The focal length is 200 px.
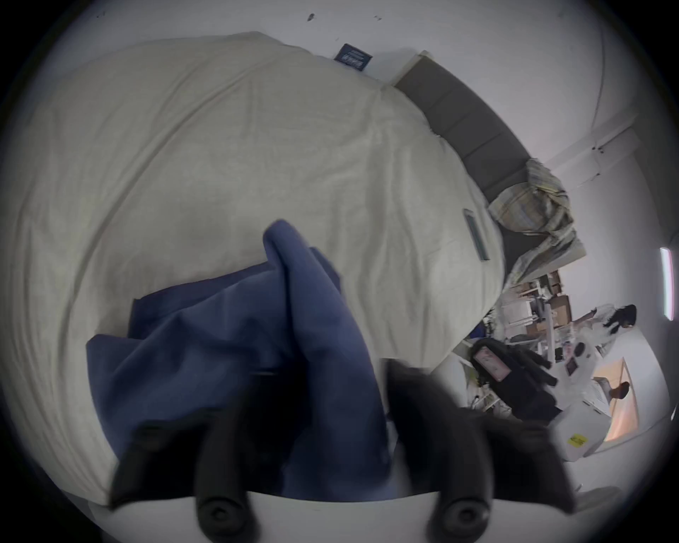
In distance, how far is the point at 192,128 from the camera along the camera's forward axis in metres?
0.159

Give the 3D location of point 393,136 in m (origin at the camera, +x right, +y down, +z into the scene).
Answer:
(0.129, -0.325, 0.403)

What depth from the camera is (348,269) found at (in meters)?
0.220

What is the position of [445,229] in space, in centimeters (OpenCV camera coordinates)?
(22.0, -9.0, 38.0)

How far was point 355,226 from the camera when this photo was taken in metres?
0.247

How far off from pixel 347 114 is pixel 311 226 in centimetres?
31.2

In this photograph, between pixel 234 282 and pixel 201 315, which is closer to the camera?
pixel 201 315

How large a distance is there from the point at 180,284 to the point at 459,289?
41.6 centimetres

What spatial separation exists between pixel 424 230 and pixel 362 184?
13.8 centimetres

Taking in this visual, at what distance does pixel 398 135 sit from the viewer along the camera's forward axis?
0.423 metres

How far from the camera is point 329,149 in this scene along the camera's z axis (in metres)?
0.270

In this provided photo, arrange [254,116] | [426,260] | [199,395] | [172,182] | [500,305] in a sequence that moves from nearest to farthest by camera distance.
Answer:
[199,395]
[172,182]
[254,116]
[426,260]
[500,305]

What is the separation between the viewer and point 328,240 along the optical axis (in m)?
0.219

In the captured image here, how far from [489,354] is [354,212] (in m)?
0.228

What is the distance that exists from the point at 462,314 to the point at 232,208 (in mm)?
396

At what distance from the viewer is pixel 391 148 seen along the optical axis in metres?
0.372

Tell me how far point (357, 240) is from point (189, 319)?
0.192m

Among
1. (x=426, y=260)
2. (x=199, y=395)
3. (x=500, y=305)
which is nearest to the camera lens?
(x=199, y=395)

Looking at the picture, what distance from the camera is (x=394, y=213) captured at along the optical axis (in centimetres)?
29.7

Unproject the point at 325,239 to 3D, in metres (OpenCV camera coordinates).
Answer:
(-0.015, -0.035, 0.217)

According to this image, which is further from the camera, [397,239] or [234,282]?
[397,239]

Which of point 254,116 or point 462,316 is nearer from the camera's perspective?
point 254,116

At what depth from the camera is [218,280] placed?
0.143 meters
